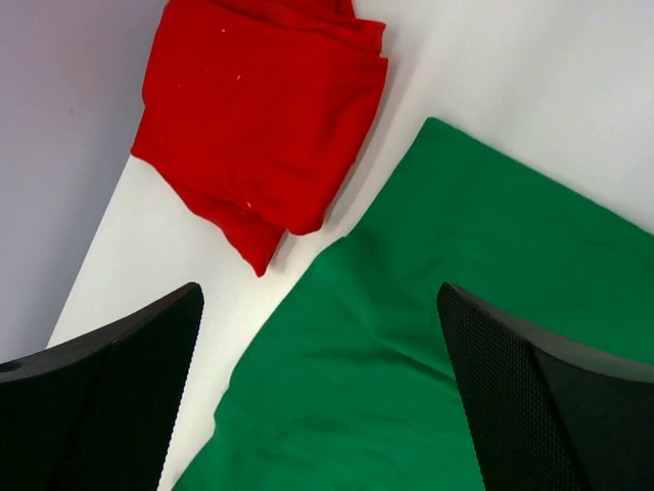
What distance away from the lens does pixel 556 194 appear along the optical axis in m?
0.264

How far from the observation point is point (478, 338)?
117mm

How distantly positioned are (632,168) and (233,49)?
292mm

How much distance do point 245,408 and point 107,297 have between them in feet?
0.678

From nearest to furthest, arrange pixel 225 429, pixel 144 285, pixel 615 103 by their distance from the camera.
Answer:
1. pixel 615 103
2. pixel 225 429
3. pixel 144 285

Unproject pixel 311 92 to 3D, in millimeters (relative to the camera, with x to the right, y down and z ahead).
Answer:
(-12, -110, 285)

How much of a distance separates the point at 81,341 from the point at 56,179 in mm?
398

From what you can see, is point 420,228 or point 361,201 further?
point 361,201

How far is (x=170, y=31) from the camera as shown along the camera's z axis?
13.57 inches

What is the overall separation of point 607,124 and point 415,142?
0.123 meters

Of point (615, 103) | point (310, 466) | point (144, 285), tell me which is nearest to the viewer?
point (615, 103)

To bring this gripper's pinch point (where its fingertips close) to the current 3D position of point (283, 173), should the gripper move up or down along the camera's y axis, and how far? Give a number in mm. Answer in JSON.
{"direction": "up", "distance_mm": 76}

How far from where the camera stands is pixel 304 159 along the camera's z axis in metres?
0.304

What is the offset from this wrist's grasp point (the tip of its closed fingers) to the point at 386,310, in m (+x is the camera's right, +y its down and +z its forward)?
(0.049, 0.030, 0.160)

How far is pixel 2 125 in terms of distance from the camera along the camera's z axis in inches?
13.69

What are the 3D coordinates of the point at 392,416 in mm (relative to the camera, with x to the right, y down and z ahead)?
(50, 130, 307)

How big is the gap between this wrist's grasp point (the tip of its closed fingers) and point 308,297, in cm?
18.9

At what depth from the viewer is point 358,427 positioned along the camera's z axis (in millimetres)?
319

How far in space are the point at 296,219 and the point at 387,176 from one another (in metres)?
0.078

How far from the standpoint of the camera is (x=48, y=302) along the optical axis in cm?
48.1

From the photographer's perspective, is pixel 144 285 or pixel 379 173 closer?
pixel 379 173

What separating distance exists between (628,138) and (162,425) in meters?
0.298

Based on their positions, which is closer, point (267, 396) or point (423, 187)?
point (423, 187)

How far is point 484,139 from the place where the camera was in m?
0.284

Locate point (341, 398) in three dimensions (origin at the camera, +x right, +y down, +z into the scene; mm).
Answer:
(11, 122, 324)

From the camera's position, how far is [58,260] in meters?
0.461

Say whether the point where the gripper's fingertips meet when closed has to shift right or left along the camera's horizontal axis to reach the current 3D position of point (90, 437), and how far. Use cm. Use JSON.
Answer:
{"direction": "left", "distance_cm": 4.4}
